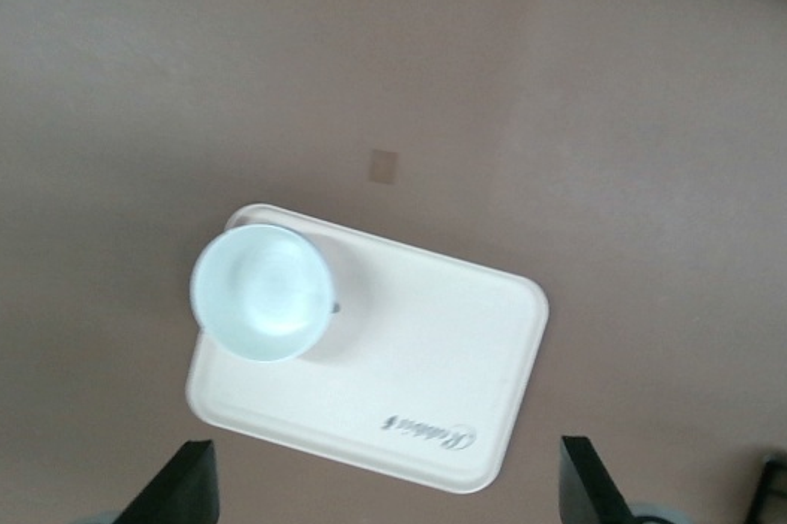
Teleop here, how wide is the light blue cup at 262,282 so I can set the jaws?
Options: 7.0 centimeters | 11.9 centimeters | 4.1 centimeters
11.9 centimeters
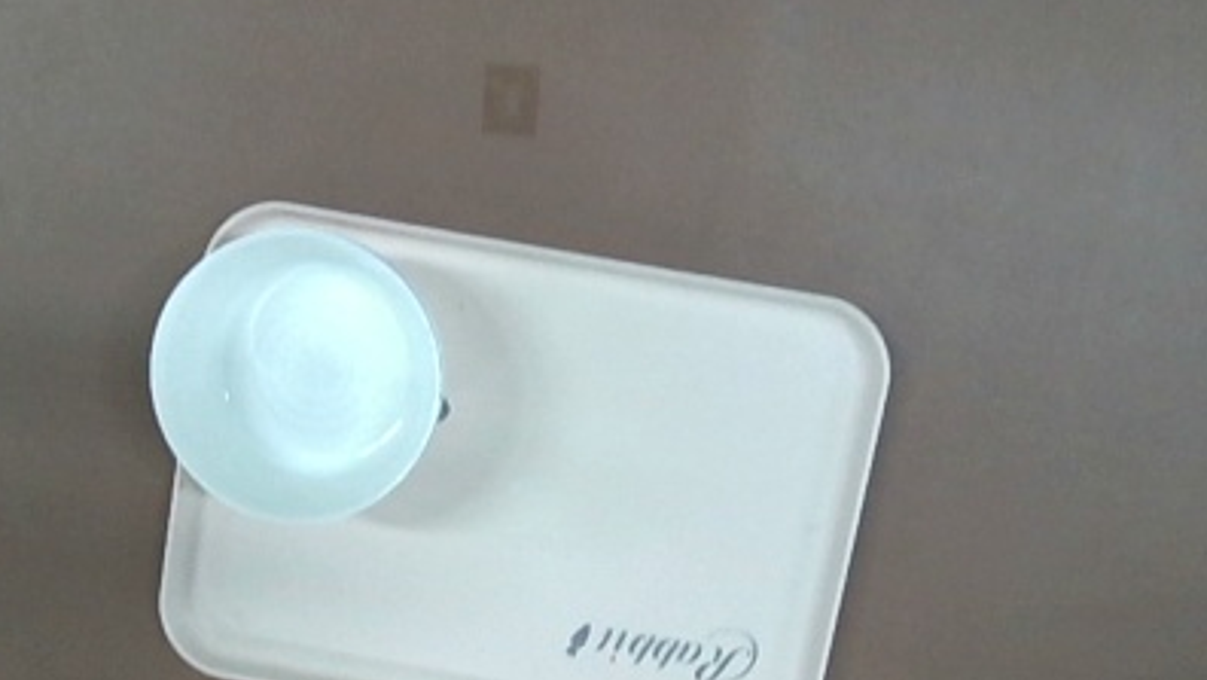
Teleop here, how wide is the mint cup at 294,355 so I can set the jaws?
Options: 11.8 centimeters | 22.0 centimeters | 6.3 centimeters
11.8 centimeters
